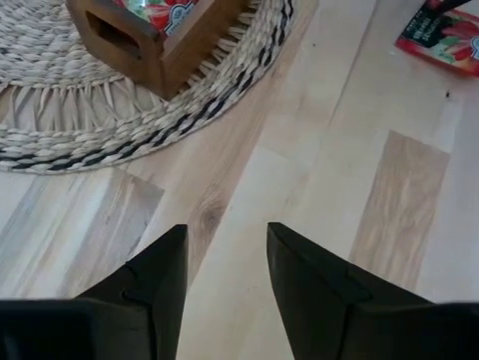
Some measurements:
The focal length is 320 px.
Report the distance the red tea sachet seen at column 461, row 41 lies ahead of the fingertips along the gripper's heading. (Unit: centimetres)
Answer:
Approximately 18.5 cm
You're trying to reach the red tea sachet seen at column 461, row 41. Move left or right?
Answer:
Right
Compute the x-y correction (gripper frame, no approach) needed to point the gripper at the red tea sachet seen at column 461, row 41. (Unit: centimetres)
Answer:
Right: 19.9 cm / up: 7.4 cm
